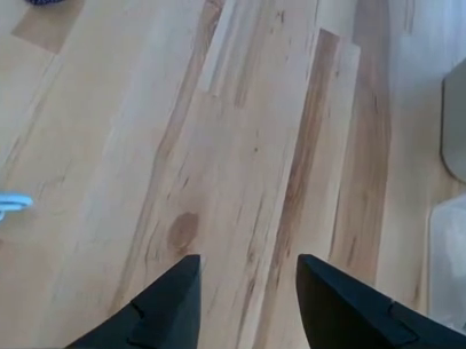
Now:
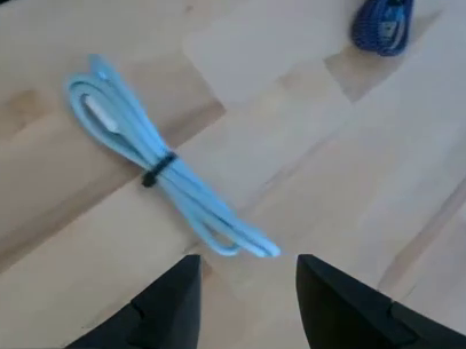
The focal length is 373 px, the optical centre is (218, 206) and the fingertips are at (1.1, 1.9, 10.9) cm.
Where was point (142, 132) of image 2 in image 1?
out of view
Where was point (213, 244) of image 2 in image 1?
out of view
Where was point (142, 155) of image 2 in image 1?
out of view
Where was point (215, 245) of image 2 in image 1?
out of view
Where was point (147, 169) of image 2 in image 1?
out of view
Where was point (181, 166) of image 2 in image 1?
out of view
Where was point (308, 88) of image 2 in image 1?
[9, 61]
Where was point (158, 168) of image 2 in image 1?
out of view
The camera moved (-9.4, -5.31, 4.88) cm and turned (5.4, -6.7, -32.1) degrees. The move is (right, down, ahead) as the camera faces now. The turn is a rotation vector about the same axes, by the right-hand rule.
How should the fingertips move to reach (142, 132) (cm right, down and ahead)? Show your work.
In image 1: out of view, so can't triangulate
Estimated depth: about 15.4 cm
Right of the camera = (x - centre x) * depth / focal length = (142 - 218) * 15.4 / 373 = -3.1 cm
Down from the camera = (y - centre y) * depth / focal length = (132 - 206) * 15.4 / 373 = -3.1 cm
From the fingertips = (right, down, depth) - fingertips = (-3.1, -3.1, 15.4) - (1.1, 1.9, 10.9) = (-4.2, -5.0, 4.5) cm
Would the fingertips close on that exact spot? no
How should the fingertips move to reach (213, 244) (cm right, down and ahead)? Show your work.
In image 1: out of view, so can't triangulate
Estimated depth: about 16.6 cm
Right of the camera = (x - centre x) * depth / focal length = (213 - 218) * 16.6 / 373 = -0.2 cm
Down from the camera = (y - centre y) * depth / focal length = (244 - 206) * 16.6 / 373 = 1.7 cm
From the fingertips = (right, down, depth) - fingertips = (-0.2, 1.7, 16.6) - (1.1, 1.9, 10.9) = (-1.3, -0.2, 5.7) cm
Would the fingertips close on that exact spot? no
